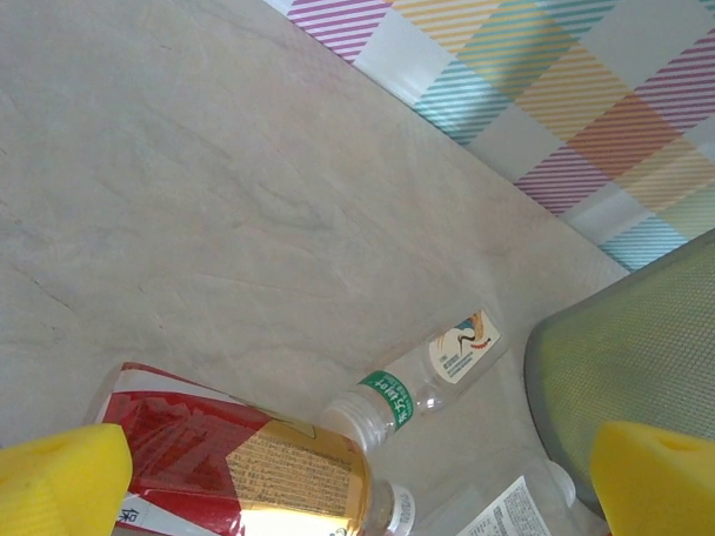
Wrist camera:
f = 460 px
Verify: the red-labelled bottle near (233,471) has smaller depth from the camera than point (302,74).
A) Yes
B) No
A)

